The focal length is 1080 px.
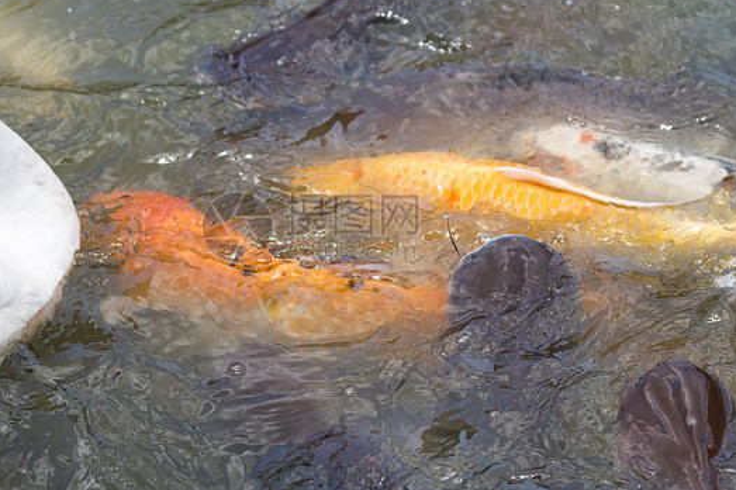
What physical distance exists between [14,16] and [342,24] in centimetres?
172

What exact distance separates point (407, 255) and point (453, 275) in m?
0.45

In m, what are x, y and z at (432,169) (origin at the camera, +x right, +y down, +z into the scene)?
(0.27, -0.31, 4.49)

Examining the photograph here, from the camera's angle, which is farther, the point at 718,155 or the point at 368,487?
the point at 718,155

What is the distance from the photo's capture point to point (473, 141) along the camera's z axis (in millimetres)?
4932

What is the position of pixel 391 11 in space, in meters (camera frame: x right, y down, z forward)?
(0.12, -1.17, 5.43)

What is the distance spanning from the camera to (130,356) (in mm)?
3962

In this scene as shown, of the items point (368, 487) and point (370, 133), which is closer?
point (368, 487)

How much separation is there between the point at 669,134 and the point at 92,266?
8.57ft

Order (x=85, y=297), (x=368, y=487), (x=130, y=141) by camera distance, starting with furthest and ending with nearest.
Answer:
(x=130, y=141) → (x=85, y=297) → (x=368, y=487)

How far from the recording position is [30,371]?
12.7ft

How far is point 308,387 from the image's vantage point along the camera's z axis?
12.6 feet

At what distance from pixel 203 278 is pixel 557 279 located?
1341mm

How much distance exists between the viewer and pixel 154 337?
13.3 ft

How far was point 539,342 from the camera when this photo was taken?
3.94 m

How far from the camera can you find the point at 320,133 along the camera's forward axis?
16.3 feet

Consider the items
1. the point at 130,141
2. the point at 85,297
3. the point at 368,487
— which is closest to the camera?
the point at 368,487

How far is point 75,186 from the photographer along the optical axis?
4.72 metres

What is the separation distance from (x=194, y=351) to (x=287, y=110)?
1.49 m

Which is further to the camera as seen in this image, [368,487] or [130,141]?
[130,141]

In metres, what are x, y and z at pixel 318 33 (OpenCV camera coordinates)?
(-0.24, -1.03, 5.25)

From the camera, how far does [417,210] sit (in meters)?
4.51

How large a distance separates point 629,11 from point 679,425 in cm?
272
